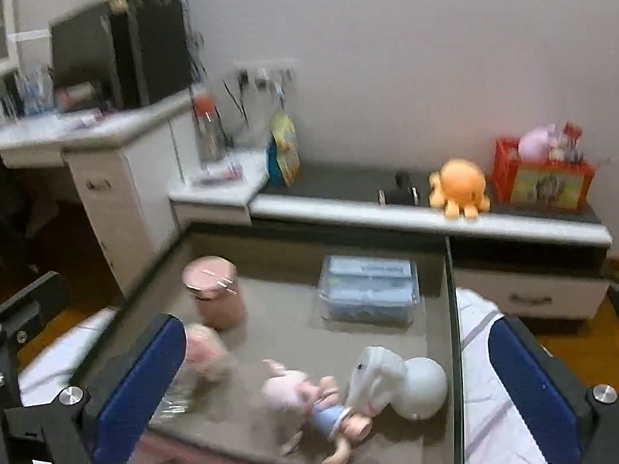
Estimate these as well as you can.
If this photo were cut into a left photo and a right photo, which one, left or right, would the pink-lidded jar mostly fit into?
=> left
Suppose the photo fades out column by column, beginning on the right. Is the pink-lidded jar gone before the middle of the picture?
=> no
